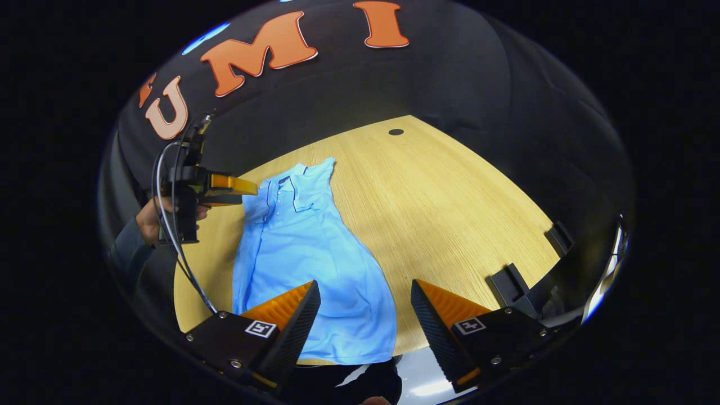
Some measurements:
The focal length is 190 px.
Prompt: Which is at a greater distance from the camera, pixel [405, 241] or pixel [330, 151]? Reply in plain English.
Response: In terms of distance to the camera, between pixel [405, 241] and pixel [330, 151] the larger belongs to pixel [330, 151].

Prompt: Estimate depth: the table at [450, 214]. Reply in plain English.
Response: The depth of the table at [450, 214] is 30.0 cm.

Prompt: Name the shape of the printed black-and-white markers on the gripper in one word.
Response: Square

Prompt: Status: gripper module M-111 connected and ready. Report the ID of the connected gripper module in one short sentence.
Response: The connected gripper module is M-111.

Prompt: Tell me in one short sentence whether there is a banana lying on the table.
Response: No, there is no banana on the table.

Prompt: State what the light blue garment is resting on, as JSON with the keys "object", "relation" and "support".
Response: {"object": "light blue garment", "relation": "on", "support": "wooden table"}

